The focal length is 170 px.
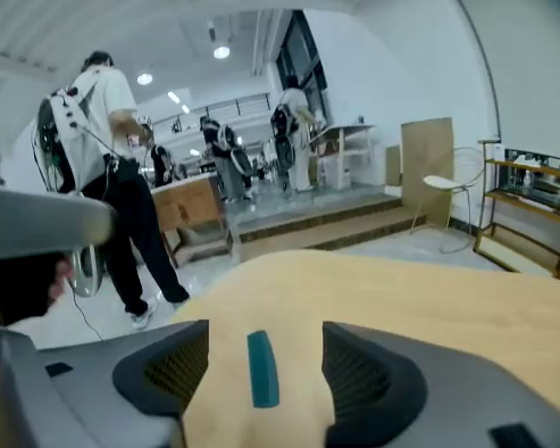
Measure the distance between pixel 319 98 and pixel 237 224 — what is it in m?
3.565

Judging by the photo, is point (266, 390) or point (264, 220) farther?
point (264, 220)

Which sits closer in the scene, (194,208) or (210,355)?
(210,355)

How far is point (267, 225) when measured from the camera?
155.6cm

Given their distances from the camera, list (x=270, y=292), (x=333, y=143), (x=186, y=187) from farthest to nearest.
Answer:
1. (x=333, y=143)
2. (x=186, y=187)
3. (x=270, y=292)

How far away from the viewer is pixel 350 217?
163.3cm

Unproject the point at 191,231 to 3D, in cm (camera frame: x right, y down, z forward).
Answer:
(-95.3, 7.2, 169.2)

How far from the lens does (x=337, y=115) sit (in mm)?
2638

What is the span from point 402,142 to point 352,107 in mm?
1050

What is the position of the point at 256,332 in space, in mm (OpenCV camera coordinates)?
(-35, 173, 240)

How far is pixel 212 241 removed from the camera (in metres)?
1.616

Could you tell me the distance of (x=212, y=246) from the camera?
1512mm

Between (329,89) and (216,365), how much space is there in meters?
3.628

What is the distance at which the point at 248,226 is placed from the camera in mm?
1598

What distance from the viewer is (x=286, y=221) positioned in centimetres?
157.4

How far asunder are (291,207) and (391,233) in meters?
0.998

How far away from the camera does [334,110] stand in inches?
105.76

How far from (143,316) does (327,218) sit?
5.567 feet

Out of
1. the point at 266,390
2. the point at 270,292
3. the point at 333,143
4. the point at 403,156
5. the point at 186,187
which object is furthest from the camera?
the point at 333,143

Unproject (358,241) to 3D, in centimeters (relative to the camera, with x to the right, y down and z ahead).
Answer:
(63.6, 13.6, 133.4)

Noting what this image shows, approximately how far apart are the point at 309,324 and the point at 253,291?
0.142 m

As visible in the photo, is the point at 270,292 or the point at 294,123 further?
the point at 294,123

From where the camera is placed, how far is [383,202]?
1.679 m
